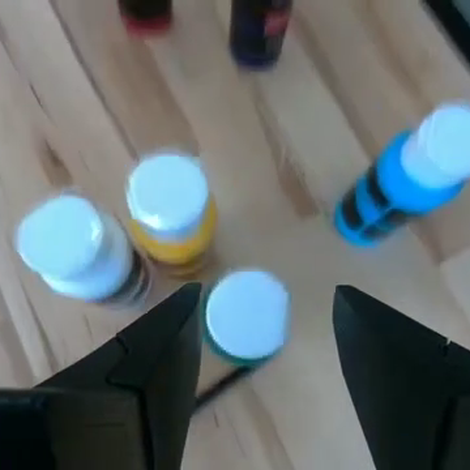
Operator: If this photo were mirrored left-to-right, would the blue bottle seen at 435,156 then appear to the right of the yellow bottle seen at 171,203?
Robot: no
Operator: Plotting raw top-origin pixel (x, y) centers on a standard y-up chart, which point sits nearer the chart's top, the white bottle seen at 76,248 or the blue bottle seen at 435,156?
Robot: the white bottle
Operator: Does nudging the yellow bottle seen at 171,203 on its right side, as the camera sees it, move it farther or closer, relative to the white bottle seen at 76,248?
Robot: closer
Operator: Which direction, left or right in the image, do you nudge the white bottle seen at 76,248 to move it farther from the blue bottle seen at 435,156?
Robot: left
